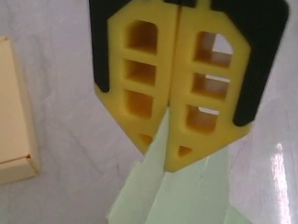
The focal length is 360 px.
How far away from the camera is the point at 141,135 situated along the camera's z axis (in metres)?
0.125

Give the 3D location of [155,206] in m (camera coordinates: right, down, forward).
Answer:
(0.002, 0.034, 0.128)

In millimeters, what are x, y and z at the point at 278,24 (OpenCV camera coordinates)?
(30, -21, 88)

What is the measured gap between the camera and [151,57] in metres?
0.106

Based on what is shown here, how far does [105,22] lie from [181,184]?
0.084m

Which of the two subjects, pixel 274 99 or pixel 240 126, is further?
pixel 274 99

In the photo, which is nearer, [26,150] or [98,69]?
[98,69]

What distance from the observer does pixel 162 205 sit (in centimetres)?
13.7

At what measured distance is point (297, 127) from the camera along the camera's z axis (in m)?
0.411

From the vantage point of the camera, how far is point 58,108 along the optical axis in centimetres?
40.1

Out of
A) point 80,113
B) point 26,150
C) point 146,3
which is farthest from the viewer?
point 80,113

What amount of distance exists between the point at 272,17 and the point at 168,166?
0.062 m

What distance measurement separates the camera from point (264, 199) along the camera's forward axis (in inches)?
14.56

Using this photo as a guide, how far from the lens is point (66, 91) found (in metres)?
0.412

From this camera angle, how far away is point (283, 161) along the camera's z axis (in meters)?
0.390

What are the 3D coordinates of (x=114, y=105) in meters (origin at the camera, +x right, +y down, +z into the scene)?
(-0.011, -0.002, 0.121)

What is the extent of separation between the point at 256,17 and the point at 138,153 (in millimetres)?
306

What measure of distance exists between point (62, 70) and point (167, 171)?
1.061 ft

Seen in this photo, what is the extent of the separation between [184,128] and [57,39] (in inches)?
14.41

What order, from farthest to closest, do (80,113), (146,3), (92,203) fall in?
(80,113)
(92,203)
(146,3)

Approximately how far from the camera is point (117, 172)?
0.372m

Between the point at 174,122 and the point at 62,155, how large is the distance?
0.928 ft

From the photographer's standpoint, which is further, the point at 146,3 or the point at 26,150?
the point at 26,150
